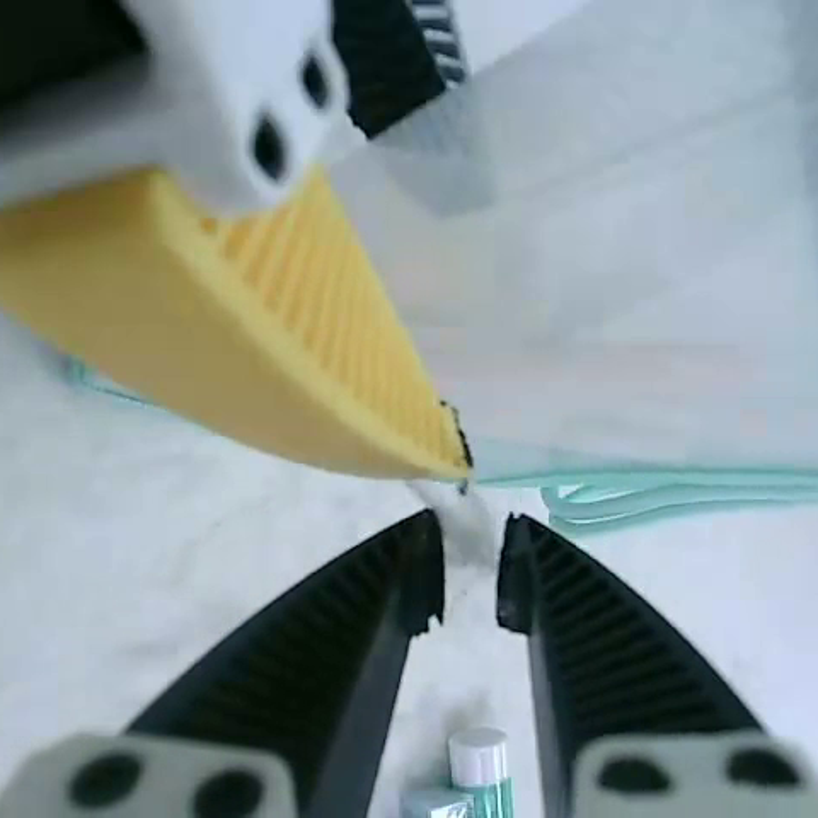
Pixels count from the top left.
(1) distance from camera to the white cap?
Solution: 24.9 cm
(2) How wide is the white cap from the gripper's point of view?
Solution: 1.8 cm
